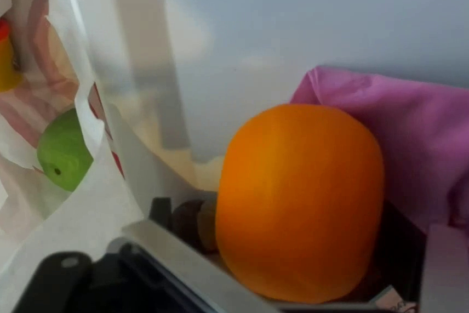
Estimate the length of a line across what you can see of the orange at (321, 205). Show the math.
Actual span ≈ 5.6 cm
Edge pixels: (218, 193), (381, 212)
Apparent span = √((381 - 218)² + (212 - 193)²) = 164 px
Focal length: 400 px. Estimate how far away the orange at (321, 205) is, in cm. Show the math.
Depth = focal length · actual span / apparent span = 400 · 5.6 / 164 = 13.7 cm
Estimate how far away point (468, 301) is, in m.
0.09
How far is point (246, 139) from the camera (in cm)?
14.1
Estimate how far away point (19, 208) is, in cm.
41.7
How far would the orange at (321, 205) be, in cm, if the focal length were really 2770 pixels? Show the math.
Depth = focal length · actual span / apparent span = 2770 · 5.6 / 164 = 94.6 cm
